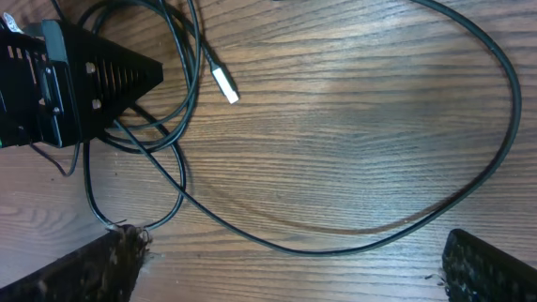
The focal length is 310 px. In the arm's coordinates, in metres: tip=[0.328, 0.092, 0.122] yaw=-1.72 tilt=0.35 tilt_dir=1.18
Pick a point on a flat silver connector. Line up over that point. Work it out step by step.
Flat silver connector: at (223, 83)
Where the gripper would land: (362, 122)
Offset right in the picture: about -0.108 m
Offset up in the picture: about 0.020 m
Picture right, in the arm's axes = (cos(yaw), sin(yaw)) = (cos(-1.72), sin(-1.72)) = (-0.149, -0.989)
Picture up, in the arm's axes = (-sin(yaw), cos(yaw)) = (0.989, -0.149)
Move = offset right * picture right + offset up * picture up = -0.108 * (-0.149, -0.989) + 0.020 * (0.989, -0.149) = (0.036, 0.104) m
Goal = tip + move = (0.328, 0.092) + (0.036, 0.104) = (0.364, 0.196) m
Distance to move = sqrt(0.036^2 + 0.104^2) = 0.110 m
Lined up to begin with (within 0.02 m)? 0.110 >= 0.02, so no
